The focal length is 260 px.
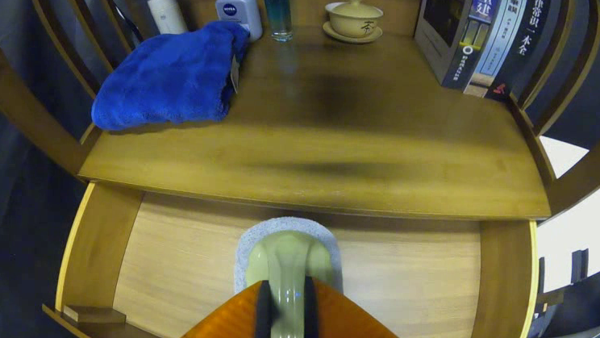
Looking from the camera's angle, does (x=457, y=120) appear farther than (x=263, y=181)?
Yes

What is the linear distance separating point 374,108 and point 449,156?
0.296ft

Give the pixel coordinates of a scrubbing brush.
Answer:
[288, 267]

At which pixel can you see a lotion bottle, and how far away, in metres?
(237, 7), 0.279 metres

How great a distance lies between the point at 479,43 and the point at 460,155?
14.5 centimetres

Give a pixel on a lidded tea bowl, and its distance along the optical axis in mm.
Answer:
(355, 18), 276 mm

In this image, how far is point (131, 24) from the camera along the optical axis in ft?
0.825

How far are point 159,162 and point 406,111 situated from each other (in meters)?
0.248

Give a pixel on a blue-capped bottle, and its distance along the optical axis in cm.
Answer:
[275,4], 27.9 cm

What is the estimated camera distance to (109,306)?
0.768 ft

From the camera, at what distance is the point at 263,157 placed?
0.220 m

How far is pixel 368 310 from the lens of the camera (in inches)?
9.56

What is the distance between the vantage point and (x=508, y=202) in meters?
0.180

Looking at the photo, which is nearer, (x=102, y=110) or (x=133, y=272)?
(x=102, y=110)

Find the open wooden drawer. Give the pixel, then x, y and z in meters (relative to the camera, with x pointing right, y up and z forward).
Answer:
[166, 276], at (-0.163, -0.150, 0.269)

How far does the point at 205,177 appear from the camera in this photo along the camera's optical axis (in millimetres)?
212

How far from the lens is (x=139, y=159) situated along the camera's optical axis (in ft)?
0.745

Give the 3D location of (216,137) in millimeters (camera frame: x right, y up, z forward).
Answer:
(-77, 34, 236)

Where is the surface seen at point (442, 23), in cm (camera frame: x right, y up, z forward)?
(17.5, 20.5, 23.9)

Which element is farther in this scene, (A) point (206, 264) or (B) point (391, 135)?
(A) point (206, 264)

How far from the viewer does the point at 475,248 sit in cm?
26.7

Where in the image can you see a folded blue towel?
(172, 78)

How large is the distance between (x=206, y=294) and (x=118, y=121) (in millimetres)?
238
